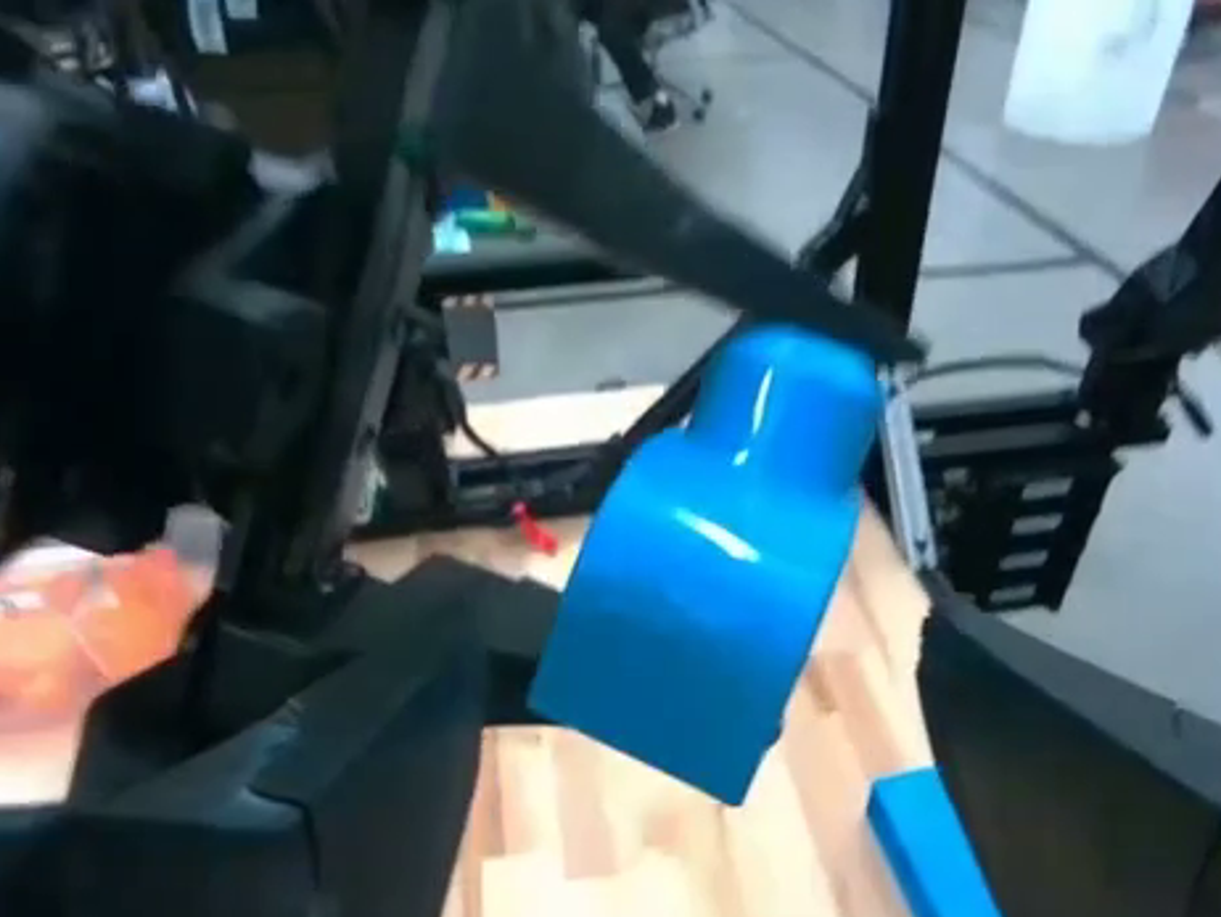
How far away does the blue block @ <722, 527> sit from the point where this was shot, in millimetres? 107 mm
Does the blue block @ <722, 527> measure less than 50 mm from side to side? yes
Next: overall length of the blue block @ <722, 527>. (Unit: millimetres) 61 mm
